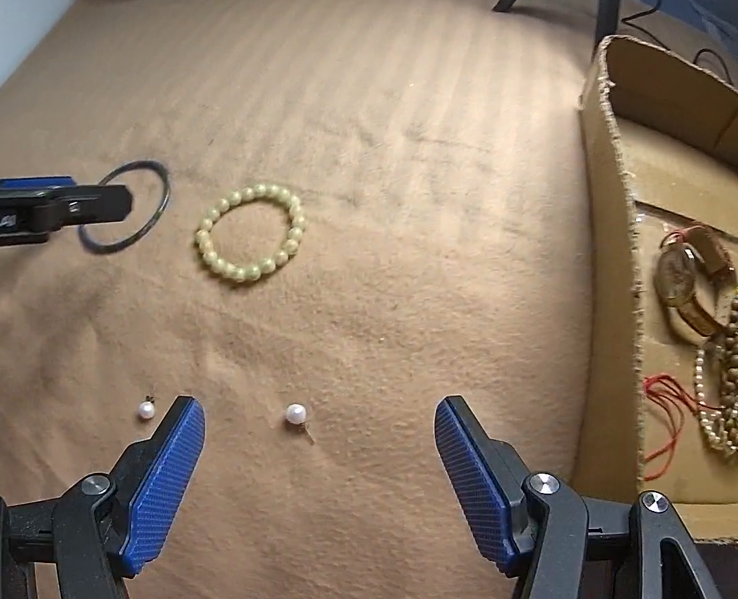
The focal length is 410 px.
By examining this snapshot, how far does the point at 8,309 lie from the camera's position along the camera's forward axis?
0.661ft

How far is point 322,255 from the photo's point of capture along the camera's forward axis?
0.664 feet

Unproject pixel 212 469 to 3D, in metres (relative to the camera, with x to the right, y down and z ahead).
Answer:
(-0.070, 0.078, 0.166)

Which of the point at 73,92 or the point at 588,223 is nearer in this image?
the point at 588,223

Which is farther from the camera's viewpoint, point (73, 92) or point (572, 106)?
point (73, 92)

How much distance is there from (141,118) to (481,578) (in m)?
0.358

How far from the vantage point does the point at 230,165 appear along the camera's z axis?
0.750 ft

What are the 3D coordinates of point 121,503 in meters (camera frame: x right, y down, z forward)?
(-0.047, 0.041, 0.063)

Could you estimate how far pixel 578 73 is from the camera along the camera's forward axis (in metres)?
0.254

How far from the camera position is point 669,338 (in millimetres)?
173

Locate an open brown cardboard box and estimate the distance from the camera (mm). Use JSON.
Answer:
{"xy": [612, 252], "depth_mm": 158}

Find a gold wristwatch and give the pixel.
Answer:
[686, 279]

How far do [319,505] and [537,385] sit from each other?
0.110 m

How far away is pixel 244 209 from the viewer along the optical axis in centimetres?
21.6

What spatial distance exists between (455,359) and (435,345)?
0.011m

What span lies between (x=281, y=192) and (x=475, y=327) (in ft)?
0.403

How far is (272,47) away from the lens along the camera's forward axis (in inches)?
10.72

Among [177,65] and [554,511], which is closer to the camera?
[554,511]

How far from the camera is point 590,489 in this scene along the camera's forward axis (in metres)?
0.136
